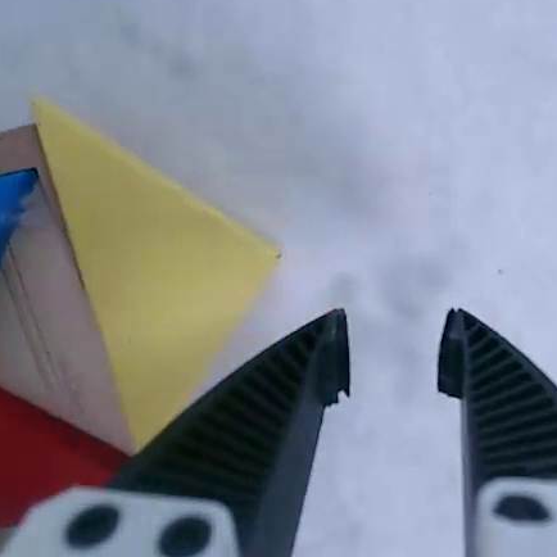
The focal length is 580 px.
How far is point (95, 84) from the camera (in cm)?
16.0
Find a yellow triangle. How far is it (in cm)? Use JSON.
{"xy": [175, 274], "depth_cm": 16.6}
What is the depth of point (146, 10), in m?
0.155
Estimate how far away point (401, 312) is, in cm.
16.7
